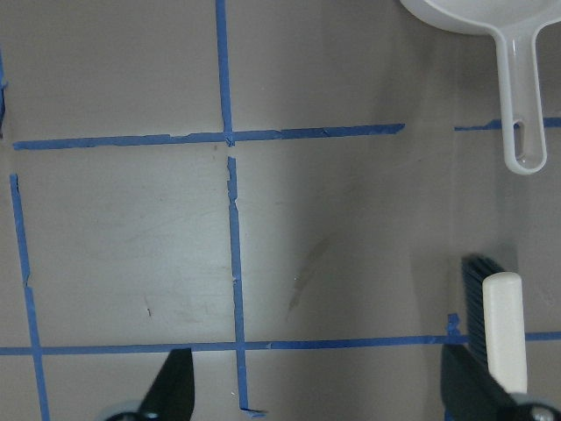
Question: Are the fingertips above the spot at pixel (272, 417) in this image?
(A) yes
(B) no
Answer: A

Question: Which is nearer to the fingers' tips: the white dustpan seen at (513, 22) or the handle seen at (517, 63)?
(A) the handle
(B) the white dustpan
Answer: A

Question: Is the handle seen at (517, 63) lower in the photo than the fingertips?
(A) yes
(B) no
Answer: B

